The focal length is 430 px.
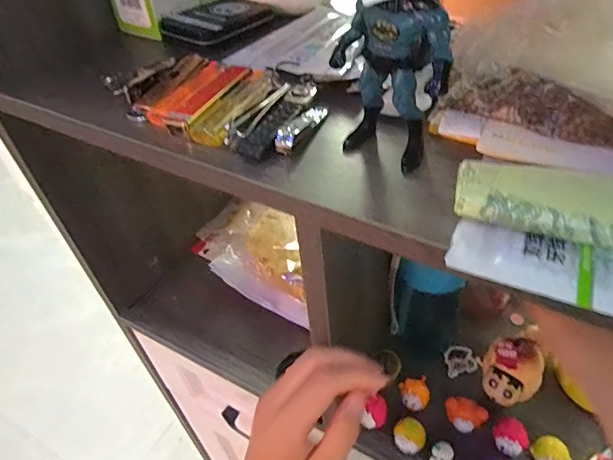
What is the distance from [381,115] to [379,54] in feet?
0.22

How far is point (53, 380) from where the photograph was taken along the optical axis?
182.3cm

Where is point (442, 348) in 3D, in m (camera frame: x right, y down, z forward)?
(0.147, 0.126, 0.459)

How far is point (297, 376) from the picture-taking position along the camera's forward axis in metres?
0.29

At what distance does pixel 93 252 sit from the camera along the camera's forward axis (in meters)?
0.50

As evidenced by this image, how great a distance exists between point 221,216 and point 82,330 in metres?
1.55

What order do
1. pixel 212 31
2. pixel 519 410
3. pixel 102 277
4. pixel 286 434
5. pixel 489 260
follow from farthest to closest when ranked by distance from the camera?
1. pixel 102 277
2. pixel 519 410
3. pixel 212 31
4. pixel 286 434
5. pixel 489 260

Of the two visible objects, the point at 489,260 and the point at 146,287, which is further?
the point at 146,287

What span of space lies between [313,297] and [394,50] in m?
0.16

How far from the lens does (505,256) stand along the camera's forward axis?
181mm

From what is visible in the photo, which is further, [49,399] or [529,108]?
[49,399]

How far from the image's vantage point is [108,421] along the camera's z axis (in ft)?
5.29

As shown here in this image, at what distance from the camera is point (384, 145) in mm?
252

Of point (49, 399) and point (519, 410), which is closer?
point (519, 410)

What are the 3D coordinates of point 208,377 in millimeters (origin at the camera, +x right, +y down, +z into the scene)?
(-122, 187, 587)

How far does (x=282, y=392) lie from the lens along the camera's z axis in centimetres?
28.9

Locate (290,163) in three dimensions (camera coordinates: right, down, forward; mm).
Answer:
(-8, -38, 245)

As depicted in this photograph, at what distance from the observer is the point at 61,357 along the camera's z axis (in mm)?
1888

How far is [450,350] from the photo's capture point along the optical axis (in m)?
0.45

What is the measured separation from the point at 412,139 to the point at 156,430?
152.9 centimetres

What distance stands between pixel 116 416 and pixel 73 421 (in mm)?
178

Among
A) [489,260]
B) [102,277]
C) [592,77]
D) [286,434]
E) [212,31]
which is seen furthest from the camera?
[102,277]

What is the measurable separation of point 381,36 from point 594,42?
12.2 cm
